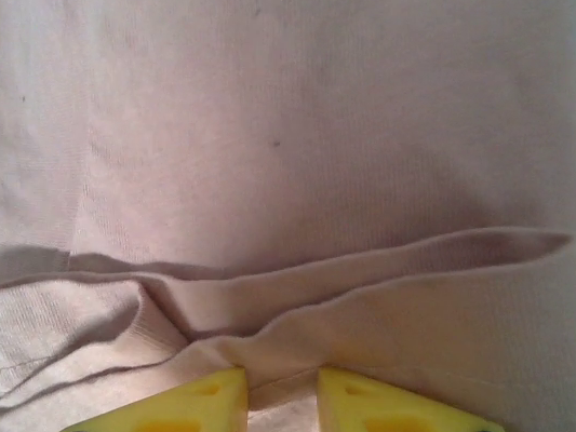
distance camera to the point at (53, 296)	4.4in
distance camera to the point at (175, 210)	4.3in
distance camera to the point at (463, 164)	3.2in
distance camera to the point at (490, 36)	3.2in
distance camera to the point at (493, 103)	3.1in
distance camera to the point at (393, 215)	3.4in
